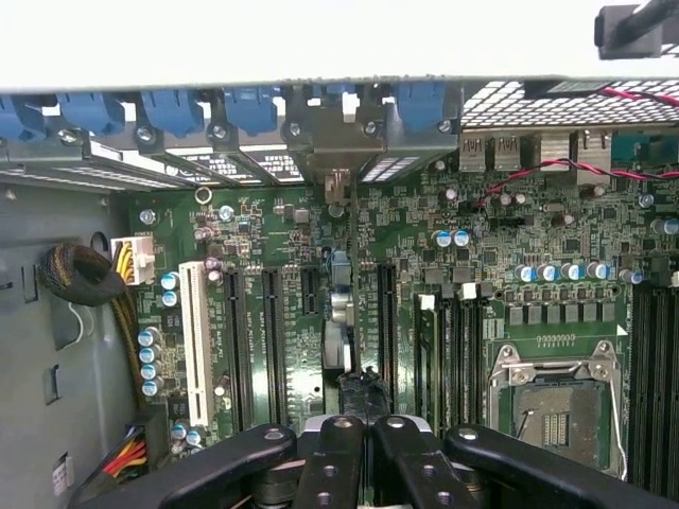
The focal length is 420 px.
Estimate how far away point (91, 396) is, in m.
0.194
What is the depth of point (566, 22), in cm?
7.3
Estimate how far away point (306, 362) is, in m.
0.230
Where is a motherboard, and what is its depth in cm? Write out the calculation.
Location: (486, 304)
Edges: (138, 287), (635, 312)
Size in the image = √((635 - 138)² + (312 - 287)²) = 498 px
Physical size ≈ 27.6 cm
Depth = focal length · physical size / size in the image = 420 · 27.6 / 498 = 23.3 cm
